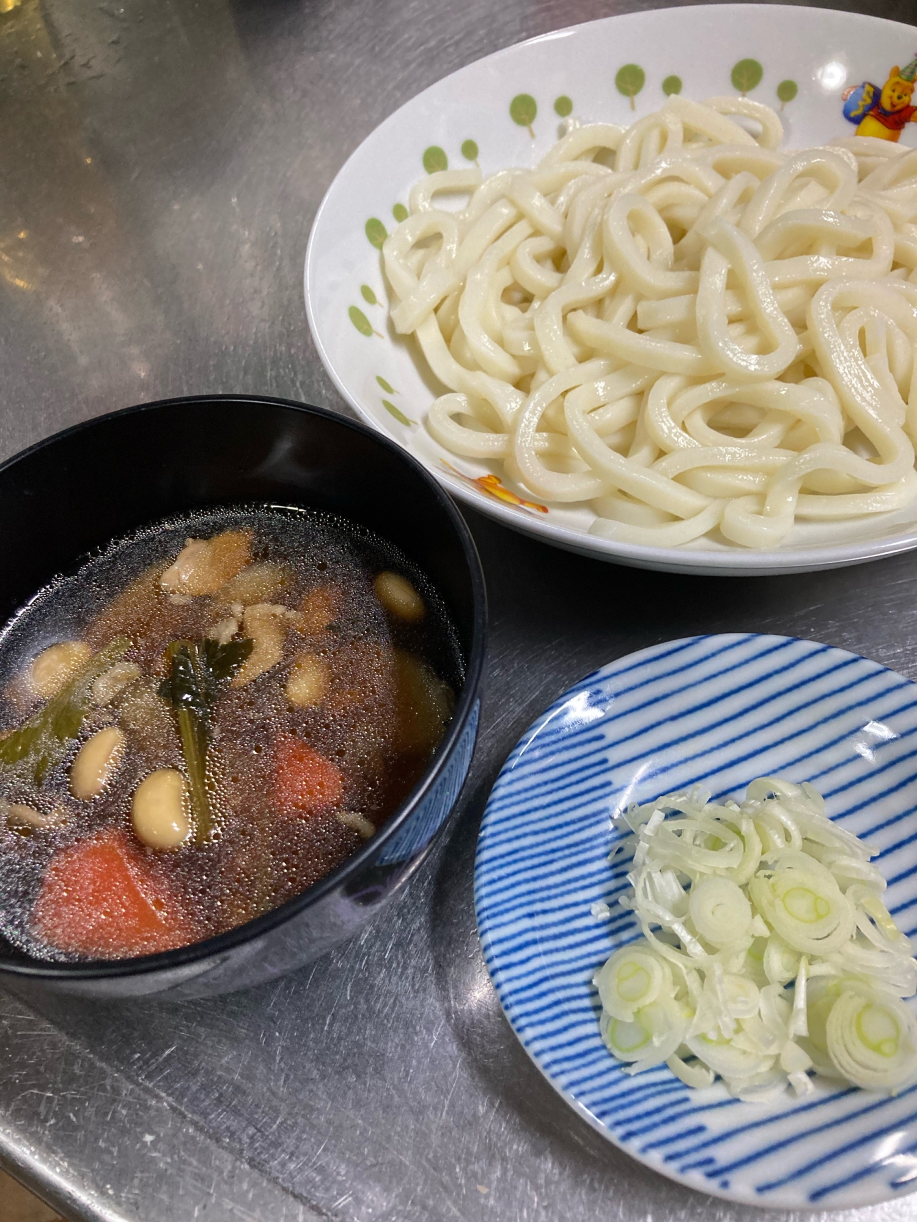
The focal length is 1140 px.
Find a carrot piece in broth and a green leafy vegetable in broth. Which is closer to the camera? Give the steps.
Carrot piece in broth: at (107, 902), depth ≈ 23.6 cm
Green leafy vegetable in broth: at (195, 706), depth ≈ 26.2 cm
Comparison: 23.6 < 26.2
Closer: carrot piece in broth
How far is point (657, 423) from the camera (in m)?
0.333
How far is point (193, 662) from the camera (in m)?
0.270
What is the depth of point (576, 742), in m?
0.289
